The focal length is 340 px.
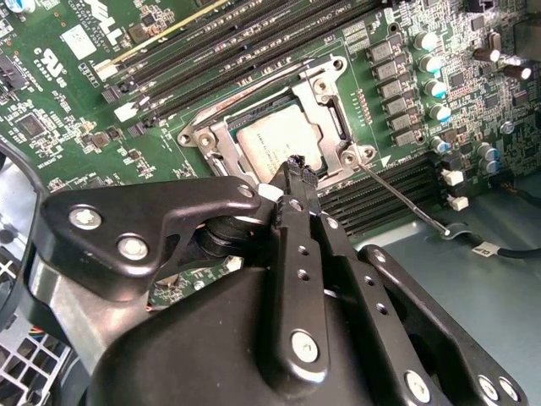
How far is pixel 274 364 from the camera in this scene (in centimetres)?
6.2

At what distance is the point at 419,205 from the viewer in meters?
0.223

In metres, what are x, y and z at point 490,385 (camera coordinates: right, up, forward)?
(0.053, -0.044, 0.080)

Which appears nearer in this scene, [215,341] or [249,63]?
[215,341]

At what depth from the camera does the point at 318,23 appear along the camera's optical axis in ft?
0.541

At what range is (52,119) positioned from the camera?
0.184 meters

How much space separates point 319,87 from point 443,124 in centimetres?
8.0

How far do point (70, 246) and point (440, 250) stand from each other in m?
0.206

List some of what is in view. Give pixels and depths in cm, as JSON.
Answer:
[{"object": "cpu", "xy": [269, 144], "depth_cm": 18.9}, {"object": "cover", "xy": [332, 115], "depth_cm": 18.6}, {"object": "lever", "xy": [398, 194], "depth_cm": 18.7}]

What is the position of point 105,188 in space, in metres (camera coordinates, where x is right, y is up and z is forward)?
(-0.042, 0.003, 0.084)

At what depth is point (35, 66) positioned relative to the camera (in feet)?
0.557

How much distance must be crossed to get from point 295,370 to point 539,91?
0.218 m

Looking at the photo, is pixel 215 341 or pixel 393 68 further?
pixel 393 68

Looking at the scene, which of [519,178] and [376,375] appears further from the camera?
[519,178]

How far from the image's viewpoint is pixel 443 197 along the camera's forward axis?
207mm

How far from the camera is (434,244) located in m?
0.215

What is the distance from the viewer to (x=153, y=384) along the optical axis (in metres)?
0.054

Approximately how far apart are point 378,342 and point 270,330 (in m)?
0.025
